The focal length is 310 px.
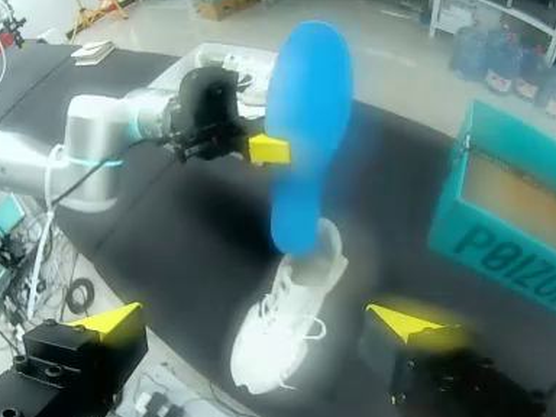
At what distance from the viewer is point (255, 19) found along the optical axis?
8.803 ft

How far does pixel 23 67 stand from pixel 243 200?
2046 millimetres

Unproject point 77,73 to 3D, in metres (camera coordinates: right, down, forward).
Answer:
(-0.908, -0.617, 1.076)

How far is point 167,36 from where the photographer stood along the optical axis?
9.005 feet

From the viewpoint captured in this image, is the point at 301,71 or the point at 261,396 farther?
the point at 261,396

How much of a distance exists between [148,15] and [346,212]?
13.812 ft

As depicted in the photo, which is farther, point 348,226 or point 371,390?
point 348,226

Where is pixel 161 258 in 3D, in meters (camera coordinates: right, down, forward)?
(-0.228, 0.100, 0.566)

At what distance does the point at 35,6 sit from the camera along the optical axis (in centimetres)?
248.4

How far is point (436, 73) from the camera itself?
78.54 inches

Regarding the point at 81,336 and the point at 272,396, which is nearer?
the point at 81,336

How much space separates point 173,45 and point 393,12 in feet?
7.614

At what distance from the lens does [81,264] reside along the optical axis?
1.425 m

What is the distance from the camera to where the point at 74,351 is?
0.060m

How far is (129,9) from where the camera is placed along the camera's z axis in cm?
361.9

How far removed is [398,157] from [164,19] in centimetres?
368.5

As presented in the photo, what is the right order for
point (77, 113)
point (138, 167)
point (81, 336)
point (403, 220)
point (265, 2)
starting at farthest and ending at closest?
1. point (265, 2)
2. point (138, 167)
3. point (403, 220)
4. point (77, 113)
5. point (81, 336)

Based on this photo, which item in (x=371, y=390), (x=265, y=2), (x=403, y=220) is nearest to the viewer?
(x=371, y=390)

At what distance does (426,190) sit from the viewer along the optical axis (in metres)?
0.586

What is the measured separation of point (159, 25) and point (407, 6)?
289.2 centimetres

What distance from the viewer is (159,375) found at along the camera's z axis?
3.388ft

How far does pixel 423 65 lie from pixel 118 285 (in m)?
2.477

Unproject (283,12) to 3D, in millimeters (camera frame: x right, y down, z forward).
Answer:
(82, -2042, 2726)
